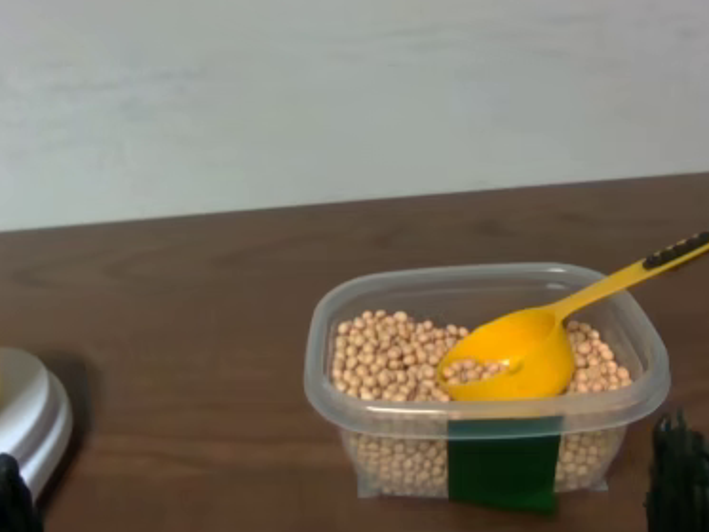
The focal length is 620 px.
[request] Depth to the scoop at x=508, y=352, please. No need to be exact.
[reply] 31 cm.
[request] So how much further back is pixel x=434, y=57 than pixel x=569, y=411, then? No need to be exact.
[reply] 32 cm.
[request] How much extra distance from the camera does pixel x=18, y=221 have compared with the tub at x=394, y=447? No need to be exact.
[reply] 38 cm.
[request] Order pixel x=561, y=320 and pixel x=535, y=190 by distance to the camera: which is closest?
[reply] Pixel x=561, y=320.
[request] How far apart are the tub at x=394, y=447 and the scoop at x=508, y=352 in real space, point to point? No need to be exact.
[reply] 8 cm.
